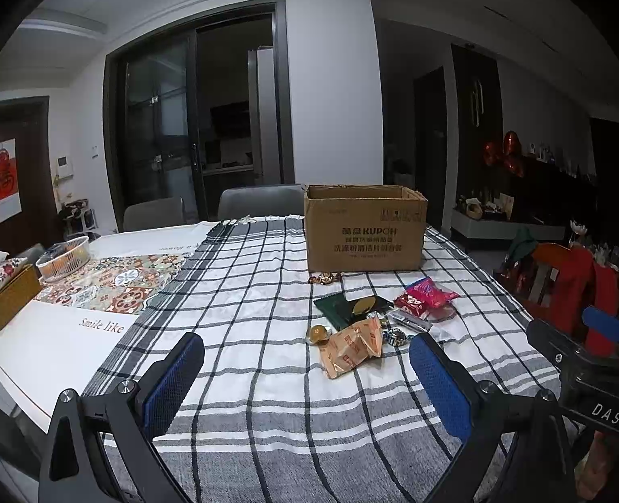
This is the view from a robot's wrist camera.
**Question:** the depth at the snacks @ (374,321)?
**Answer:** 29.8 centimeters.

**Question:** the depth at the cardboard box @ (364,230)?
**Answer:** 45.1 centimeters.

**Question:** the depth at the surface at (156,189)?
**Answer:** 170.4 centimeters.

**Question:** the depth at the surface at (159,440)?
**Answer:** 16.7 centimeters.

**Question:** the depth at the checked cloth @ (245,296)?
**Answer:** 42.9 centimeters.

**Question:** the depth at the surface at (163,370)?
**Answer:** 7.0 centimeters.

**Question:** I need the depth offset of the surface at (275,122) relative to the surface at (226,226), please.
**Answer:** 67.9 centimeters.

